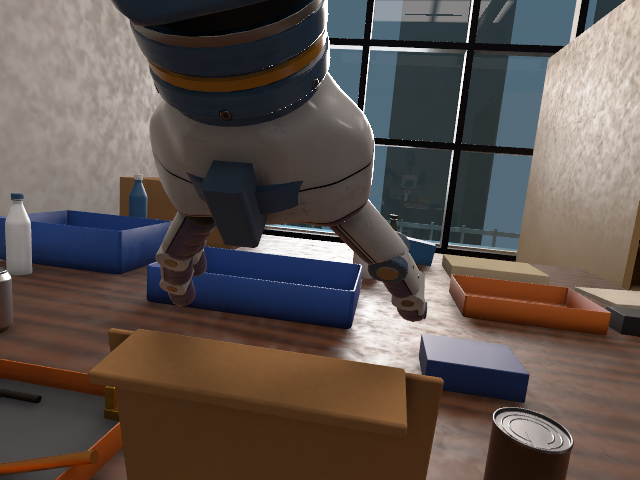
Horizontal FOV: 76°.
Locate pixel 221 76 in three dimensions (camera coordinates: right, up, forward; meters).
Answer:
(-0.028, 0.046, 0.114)

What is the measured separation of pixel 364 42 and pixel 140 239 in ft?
9.494

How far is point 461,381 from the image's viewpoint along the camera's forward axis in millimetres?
670

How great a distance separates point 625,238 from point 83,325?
6.535 feet

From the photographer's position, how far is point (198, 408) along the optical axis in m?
0.275

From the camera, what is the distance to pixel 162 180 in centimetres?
17.1

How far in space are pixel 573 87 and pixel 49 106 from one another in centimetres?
269.6

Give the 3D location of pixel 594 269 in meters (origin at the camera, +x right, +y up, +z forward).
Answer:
(1.307, -0.141, 1.945)

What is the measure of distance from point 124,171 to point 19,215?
43.24 inches

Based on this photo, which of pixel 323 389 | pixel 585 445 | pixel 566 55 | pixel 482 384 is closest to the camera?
pixel 323 389

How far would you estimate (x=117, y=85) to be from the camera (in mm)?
1993

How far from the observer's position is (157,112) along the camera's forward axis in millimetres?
155

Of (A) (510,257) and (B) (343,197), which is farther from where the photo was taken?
(A) (510,257)

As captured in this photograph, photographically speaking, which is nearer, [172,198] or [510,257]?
[172,198]

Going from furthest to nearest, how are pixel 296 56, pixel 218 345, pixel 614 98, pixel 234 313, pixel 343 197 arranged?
pixel 614 98
pixel 234 313
pixel 218 345
pixel 343 197
pixel 296 56

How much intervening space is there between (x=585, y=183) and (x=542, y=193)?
574 mm

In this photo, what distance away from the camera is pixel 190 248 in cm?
20.7

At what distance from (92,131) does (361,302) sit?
1519 millimetres

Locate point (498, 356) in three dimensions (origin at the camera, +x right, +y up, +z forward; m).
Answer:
(0.311, -0.203, 0.711)

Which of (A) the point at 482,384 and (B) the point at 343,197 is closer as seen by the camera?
(B) the point at 343,197

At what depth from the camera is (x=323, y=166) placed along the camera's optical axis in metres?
0.147

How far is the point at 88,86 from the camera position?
180.6cm

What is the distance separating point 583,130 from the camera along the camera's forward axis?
7.253 ft
